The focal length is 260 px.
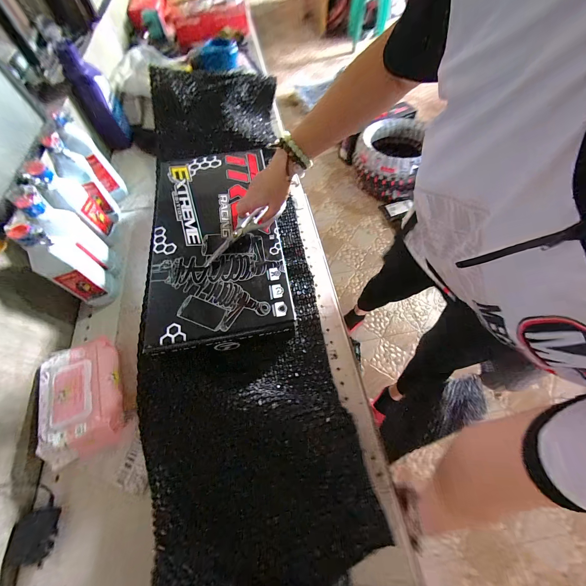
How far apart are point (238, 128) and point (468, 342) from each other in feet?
3.021

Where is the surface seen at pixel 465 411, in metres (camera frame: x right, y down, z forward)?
(0.467, 0.319, 0.700)

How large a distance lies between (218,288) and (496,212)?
0.388 meters

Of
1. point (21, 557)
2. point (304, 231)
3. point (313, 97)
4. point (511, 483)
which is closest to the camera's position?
point (511, 483)

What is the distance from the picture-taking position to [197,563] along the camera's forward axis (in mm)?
311

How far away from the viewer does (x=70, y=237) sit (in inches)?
18.46

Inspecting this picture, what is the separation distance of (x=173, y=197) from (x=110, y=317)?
0.286 meters

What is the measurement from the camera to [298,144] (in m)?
0.411

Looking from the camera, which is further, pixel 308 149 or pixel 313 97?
pixel 313 97

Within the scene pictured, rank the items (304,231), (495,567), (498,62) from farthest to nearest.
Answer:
(495,567) → (304,231) → (498,62)

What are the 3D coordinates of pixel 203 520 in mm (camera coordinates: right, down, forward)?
(-119, 302, 343)

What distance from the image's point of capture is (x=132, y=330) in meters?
0.520

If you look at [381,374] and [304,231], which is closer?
[304,231]

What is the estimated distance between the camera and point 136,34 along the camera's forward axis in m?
1.168

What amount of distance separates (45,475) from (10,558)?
0.089 meters

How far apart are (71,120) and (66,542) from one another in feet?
2.495

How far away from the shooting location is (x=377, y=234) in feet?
5.321

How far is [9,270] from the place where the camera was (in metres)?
0.418

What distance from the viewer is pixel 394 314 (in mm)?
1359

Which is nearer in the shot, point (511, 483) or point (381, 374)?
point (511, 483)

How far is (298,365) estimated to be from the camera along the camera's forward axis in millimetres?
463

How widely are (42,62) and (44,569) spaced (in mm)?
1060

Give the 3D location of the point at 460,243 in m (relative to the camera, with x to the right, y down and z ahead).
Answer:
(0.156, -0.046, 0.242)
